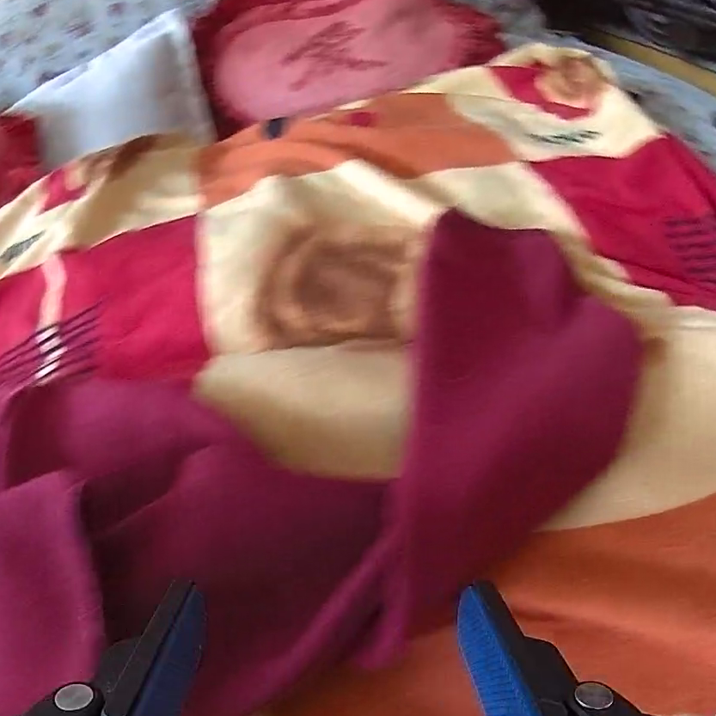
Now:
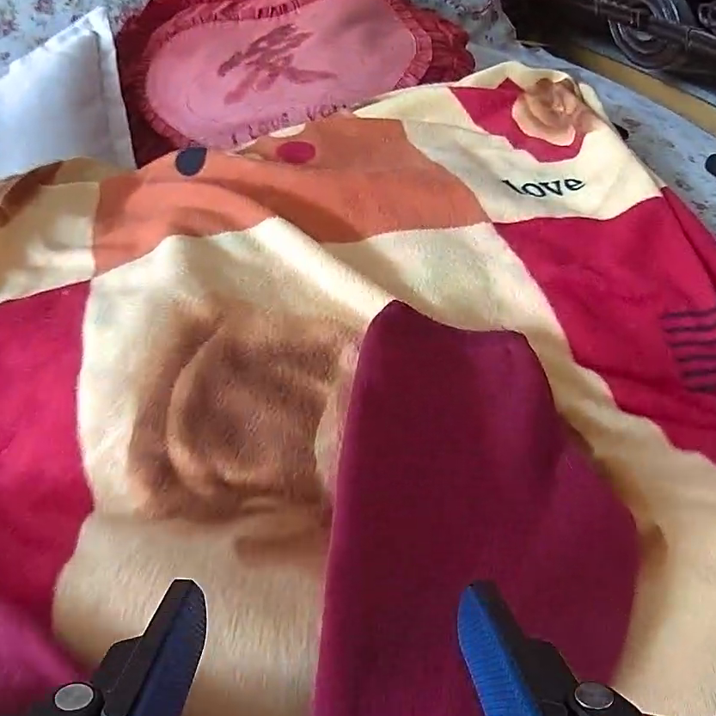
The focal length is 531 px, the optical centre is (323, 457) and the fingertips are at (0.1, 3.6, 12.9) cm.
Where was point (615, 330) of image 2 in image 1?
[627, 233]
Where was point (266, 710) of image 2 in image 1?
[369, 437]
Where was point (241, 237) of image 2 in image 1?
[324, 175]
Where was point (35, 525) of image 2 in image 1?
[166, 374]
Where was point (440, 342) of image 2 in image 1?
[484, 236]
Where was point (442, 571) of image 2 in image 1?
[489, 366]
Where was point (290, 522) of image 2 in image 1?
[378, 342]
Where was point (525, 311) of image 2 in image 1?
[553, 220]
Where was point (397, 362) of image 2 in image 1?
[451, 247]
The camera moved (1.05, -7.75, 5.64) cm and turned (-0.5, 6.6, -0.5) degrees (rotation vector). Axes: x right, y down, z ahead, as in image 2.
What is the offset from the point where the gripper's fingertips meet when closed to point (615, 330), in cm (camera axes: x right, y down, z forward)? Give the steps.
Match in image 1: (627, 233)
Lens distortion: too large to triangulate
Estimated depth ≈ 23.6 cm
Right of the camera ≈ 14.9 cm
Down from the camera ≈ -6.5 cm
From the fingertips = (right, down, depth) − fingertips = (14.9, -6.5, 23.6) − (0.1, 3.6, 12.9) = (14.8, -10.1, 10.7) cm
Between the fingers? no
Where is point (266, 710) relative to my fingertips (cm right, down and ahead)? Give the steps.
Match in image 1: (369, 437)
Lens distortion: too large to triangulate
Estimated depth ≈ 13.5 cm
Right of the camera ≈ -1.6 cm
Down from the camera ≈ 7.0 cm
From the fingertips = (right, down, depth) − fingertips = (-1.6, 7.0, 13.5) − (0.1, 3.6, 12.9) = (-1.7, 3.4, 0.6) cm
Between the fingers? no
